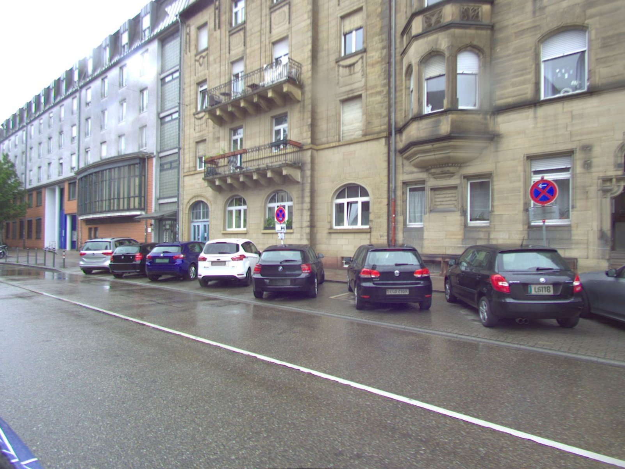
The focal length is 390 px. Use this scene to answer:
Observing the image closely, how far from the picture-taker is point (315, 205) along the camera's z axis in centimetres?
1767

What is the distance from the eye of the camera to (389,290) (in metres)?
8.43

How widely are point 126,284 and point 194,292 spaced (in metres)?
4.54

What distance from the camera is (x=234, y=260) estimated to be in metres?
12.6

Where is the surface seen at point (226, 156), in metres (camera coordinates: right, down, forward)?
(-4.36, -3.80, 19.62)

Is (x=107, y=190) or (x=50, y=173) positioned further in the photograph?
(x=50, y=173)

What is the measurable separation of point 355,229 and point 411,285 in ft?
26.5

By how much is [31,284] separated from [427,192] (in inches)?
578

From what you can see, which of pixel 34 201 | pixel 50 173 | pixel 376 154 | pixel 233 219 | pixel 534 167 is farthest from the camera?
pixel 34 201

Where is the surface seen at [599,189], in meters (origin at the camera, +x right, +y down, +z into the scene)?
(8.06, -1.23, 11.06)

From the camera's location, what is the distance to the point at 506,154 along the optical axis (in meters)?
12.6

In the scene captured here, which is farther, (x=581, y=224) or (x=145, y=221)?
(x=145, y=221)

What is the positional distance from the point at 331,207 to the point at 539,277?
36.1ft

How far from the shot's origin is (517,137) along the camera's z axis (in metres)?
12.4

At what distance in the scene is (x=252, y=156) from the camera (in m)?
20.0

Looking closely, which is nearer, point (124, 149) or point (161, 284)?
point (161, 284)

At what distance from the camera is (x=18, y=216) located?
42.6 metres

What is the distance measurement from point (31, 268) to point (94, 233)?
1215cm

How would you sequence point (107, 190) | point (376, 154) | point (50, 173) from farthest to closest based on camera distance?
1. point (50, 173)
2. point (107, 190)
3. point (376, 154)

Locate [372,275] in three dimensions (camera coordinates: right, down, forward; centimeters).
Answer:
(132, 87, 855)

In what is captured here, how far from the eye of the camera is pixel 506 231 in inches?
495

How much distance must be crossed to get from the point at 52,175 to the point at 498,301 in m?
47.8

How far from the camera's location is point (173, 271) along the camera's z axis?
14110 millimetres
